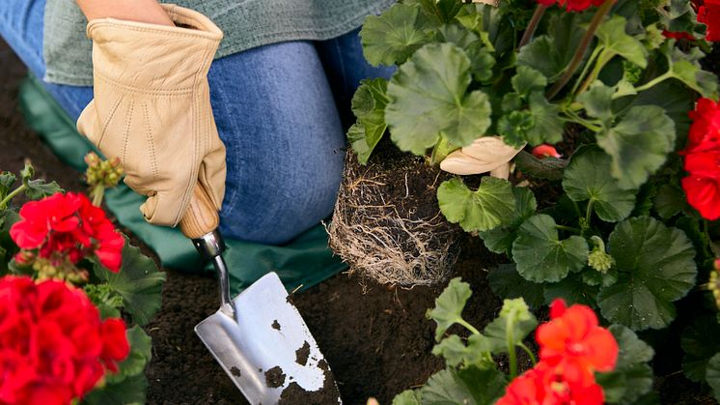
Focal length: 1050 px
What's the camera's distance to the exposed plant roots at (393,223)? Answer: Roughly 104.3 cm.
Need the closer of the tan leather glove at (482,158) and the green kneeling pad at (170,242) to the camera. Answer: The tan leather glove.
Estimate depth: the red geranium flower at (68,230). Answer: Roughly 79.5 cm.
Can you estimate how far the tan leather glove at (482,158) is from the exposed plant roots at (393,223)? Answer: Roughly 12.9 cm.
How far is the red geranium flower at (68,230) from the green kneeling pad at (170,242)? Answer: Roughly 47.7 cm.
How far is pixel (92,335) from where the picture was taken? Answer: Roughly 74.6 cm.
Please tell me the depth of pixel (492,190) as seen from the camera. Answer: Roughly 95.6 cm.
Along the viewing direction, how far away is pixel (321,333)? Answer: Roughly 119.6 cm.
